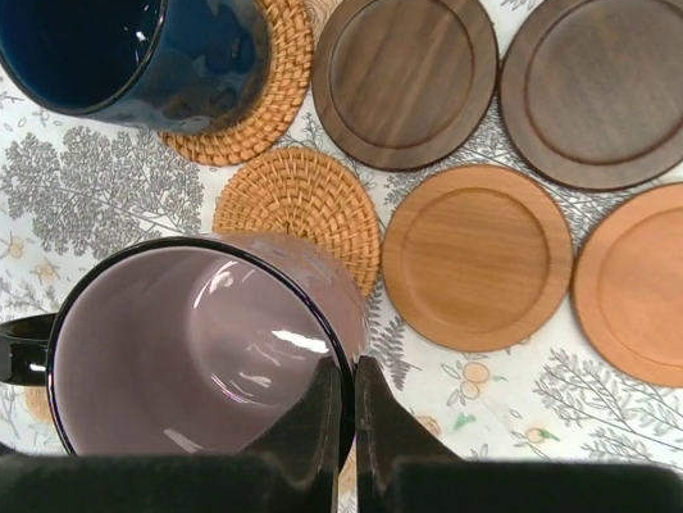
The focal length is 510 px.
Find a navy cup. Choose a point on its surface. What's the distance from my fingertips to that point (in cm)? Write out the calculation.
Where the fingertips would meet: at (350, 370), depth ≈ 14.9 cm
Navy cup: at (159, 62), depth ≈ 18.1 cm
Forward = object depth - fingertip depth = 18.1 - 14.9 = 3.2 cm
Right of the fingertips ≈ -7.0 cm
Down from the fingertips ≈ -10.8 cm
Total distance = √(forward² + right² + down²) = √(3.2² + (-7.0)² + (-10.8)²) = 13.3 cm
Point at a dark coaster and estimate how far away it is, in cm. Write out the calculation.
Position in the image: (404, 75)
Edge pixels: (313, 81), (495, 81)
Size in pixels = 495 - 313 = 182 px
Real size ≈ 8.8 cm
Distance from the camera = focal length · real size / size in pixels = 510 · 8.8 / 182 = 24.7 cm
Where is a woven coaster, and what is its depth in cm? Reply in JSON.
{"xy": [296, 191], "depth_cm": 26.2}
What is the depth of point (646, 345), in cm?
22.5
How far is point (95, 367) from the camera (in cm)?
15.6
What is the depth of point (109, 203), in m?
0.307
